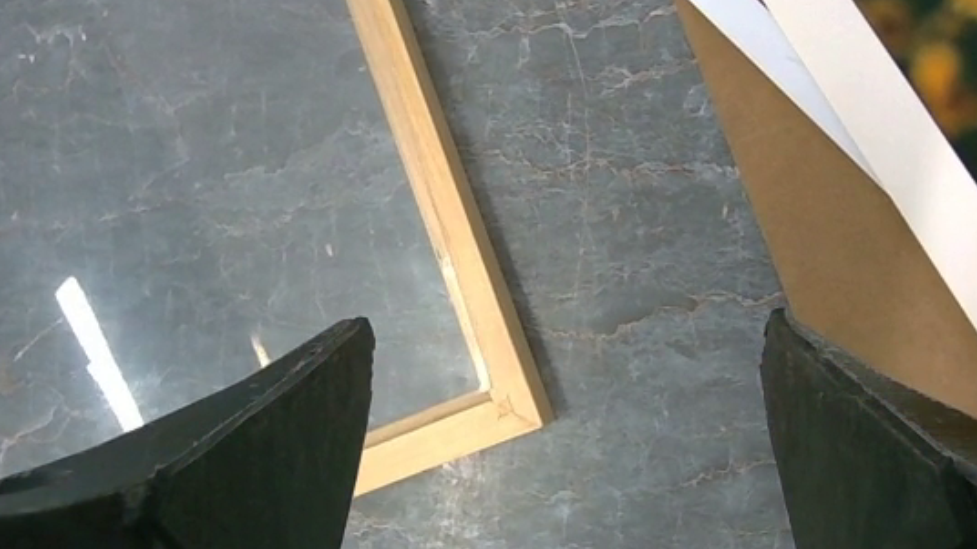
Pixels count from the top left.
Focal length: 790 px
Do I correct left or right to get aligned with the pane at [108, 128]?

left

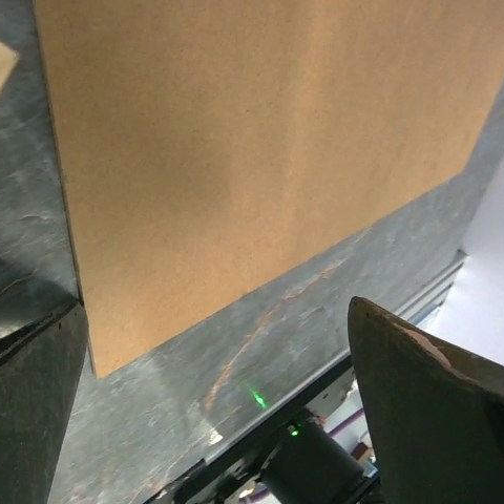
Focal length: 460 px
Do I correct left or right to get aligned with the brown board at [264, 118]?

right

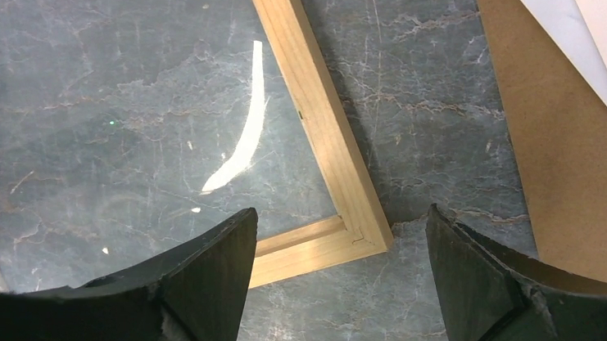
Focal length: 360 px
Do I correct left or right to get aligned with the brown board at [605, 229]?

right

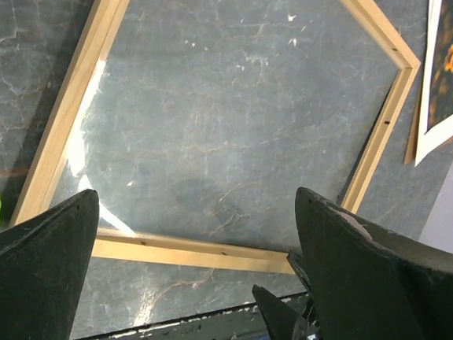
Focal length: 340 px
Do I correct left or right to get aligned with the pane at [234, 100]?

right

